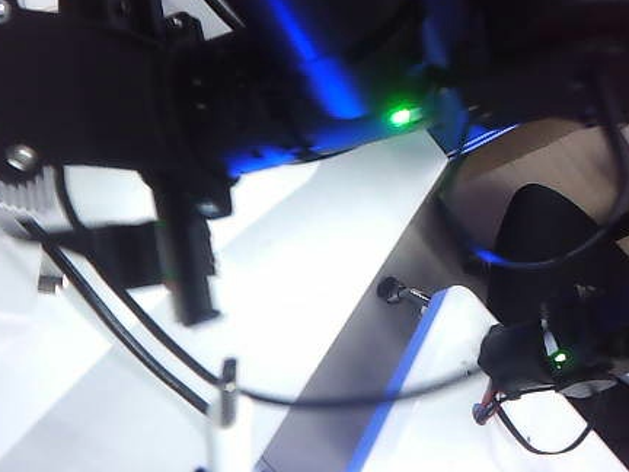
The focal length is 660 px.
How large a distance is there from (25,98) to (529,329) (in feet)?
1.648

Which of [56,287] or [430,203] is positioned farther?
[430,203]

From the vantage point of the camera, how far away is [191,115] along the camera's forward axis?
0.826 feet

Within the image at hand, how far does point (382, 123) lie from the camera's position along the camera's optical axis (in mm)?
223

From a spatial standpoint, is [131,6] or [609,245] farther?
[609,245]

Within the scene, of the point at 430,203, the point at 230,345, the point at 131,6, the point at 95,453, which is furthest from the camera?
the point at 430,203

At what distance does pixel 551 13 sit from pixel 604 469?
648 mm

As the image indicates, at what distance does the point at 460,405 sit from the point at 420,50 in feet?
1.530

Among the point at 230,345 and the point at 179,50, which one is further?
the point at 230,345

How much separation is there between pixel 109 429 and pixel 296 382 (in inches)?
6.35

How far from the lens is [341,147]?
247 mm

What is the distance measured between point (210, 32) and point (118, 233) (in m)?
0.269

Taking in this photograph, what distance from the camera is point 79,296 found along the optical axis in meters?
0.362

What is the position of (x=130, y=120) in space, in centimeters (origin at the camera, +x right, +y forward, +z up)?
(-6.4, 22.6, 4.0)

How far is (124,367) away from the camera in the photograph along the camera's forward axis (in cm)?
37.1

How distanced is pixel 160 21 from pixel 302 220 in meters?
0.291

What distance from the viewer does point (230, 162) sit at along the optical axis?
25.5cm

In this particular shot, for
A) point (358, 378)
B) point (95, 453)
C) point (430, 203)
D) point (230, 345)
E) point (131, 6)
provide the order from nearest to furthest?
point (131, 6) → point (95, 453) → point (230, 345) → point (358, 378) → point (430, 203)

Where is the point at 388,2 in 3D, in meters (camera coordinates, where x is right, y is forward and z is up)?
(0.020, 0.180, 0.064)

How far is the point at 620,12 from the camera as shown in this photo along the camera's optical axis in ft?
0.636

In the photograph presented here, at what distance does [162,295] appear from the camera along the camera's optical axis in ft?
1.309

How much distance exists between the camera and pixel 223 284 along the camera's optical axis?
465 mm

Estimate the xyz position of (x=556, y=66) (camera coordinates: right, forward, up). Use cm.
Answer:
(7.4, 20.4, 5.2)
